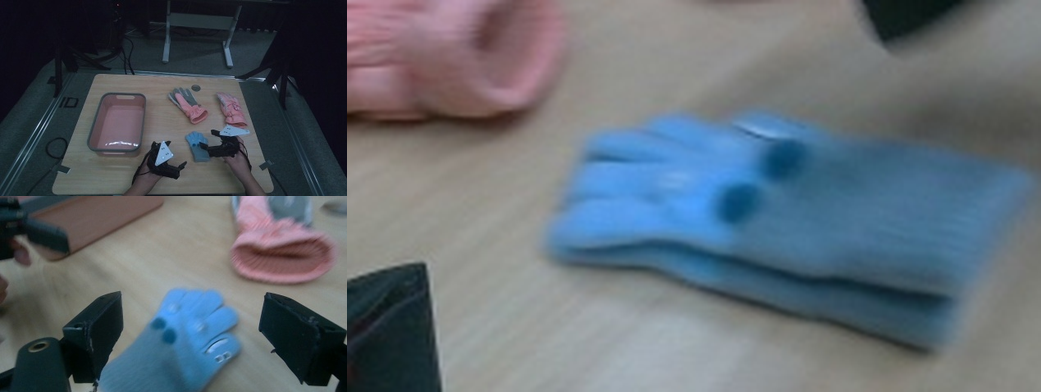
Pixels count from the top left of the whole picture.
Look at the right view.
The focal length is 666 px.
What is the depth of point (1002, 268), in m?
0.205
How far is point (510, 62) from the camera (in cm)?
26.4
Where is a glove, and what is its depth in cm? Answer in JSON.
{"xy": [797, 225], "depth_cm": 18.4}
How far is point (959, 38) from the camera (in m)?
0.316
